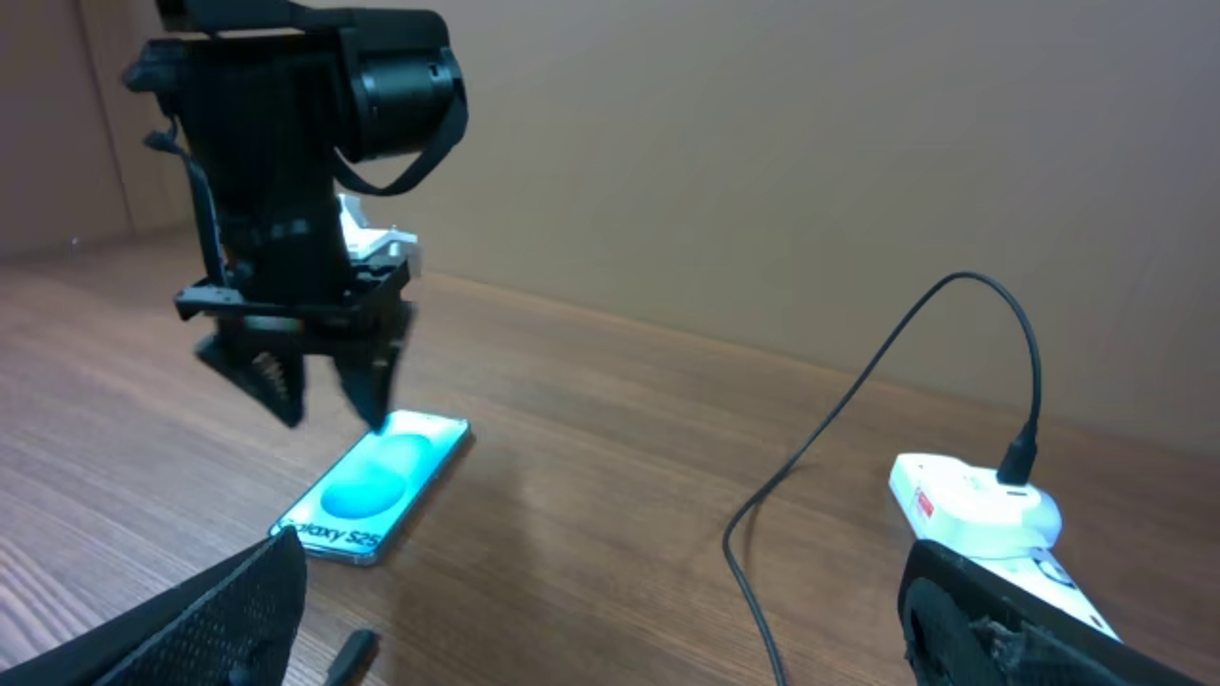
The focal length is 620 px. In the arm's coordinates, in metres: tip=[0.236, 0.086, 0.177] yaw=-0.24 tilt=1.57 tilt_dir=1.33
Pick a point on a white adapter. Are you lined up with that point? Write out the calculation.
White adapter: pixel (994, 521)
Where the gripper would land, going straight down: below the picture
Error right in the picture: about 0.217 m
Error up in the picture: about 0.188 m
Picture right, in the arm's axes = (cos(yaw), sin(yaw)) = (cos(-0.24), sin(-0.24)) = (0.971, -0.238)
Picture up, in the arm's axes = (-sin(yaw), cos(yaw)) = (0.238, 0.971)
Move = error right * picture right + error up * picture up = 0.217 * (0.971, -0.238) + 0.188 * (0.238, 0.971) = (0.255, 0.131) m
New position = tip + move = (0.236, 0.086) + (0.255, 0.131) = (0.491, 0.217) m
Length of the move = sqrt(0.255^2 + 0.131^2) = 0.287 m
Lined up (within 0.02 m)? 0.287 >= 0.02, so no
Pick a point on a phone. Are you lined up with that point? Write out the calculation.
Phone: pixel (349, 515)
Where the gripper would land, going straight down: below the picture
Error right in the picture: about -0.140 m
Error up in the picture: about 0.217 m
Picture right, in the arm's axes = (cos(yaw), sin(yaw)) = (cos(-0.24), sin(-0.24)) = (0.971, -0.238)
Picture up, in the arm's axes = (-sin(yaw), cos(yaw)) = (0.238, 0.971)
Move = error right * picture right + error up * picture up = -0.140 * (0.971, -0.238) + 0.217 * (0.238, 0.971) = (-0.084, 0.244) m
New position = tip + move = (0.236, 0.086) + (-0.084, 0.244) = (0.152, 0.330) m
Length of the move = sqrt((-0.084)^2 + 0.244^2) = 0.258 m
Lined up (within 0.02 m)? 0.258 >= 0.02, so no
